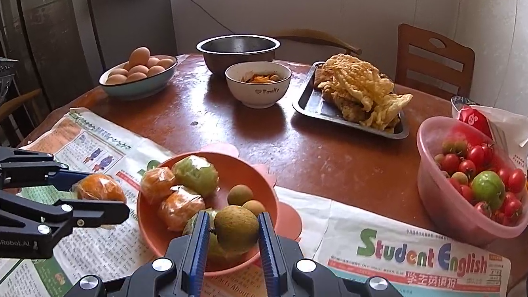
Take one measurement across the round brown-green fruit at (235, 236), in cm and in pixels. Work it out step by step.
True size ≈ 2.5 cm
Edges: (235, 205), (235, 255)
Size in pixels = 255 - 205 = 50 px
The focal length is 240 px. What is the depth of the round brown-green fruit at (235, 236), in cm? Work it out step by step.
Depth = focal length · true size / size in pixels = 240 · 2.5 / 50 = 12.0 cm
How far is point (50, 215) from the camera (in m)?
0.110
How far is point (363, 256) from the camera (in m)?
0.197
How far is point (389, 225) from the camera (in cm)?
21.0
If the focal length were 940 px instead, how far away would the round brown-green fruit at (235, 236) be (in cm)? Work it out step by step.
Depth = focal length · true size / size in pixels = 940 · 2.5 / 50 = 47.0 cm
